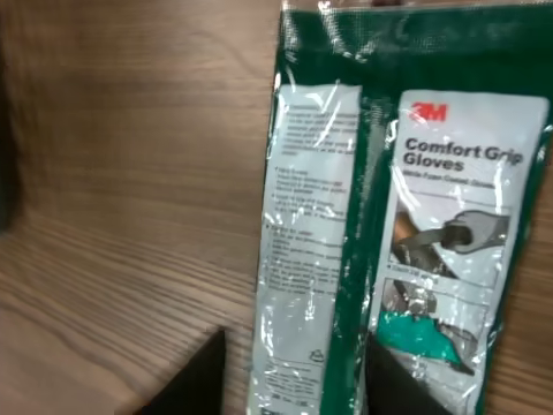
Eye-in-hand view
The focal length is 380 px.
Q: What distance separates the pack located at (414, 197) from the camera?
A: About 7.4 in.
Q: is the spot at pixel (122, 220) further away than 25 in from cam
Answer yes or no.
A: No.
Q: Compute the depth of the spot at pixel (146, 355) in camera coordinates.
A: About 12.0 in.
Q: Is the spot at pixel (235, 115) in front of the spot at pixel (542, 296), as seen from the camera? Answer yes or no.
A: No.
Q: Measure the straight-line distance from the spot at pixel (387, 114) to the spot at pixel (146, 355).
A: About 10.2 in.
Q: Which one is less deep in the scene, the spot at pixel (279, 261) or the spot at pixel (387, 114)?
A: The spot at pixel (387, 114).
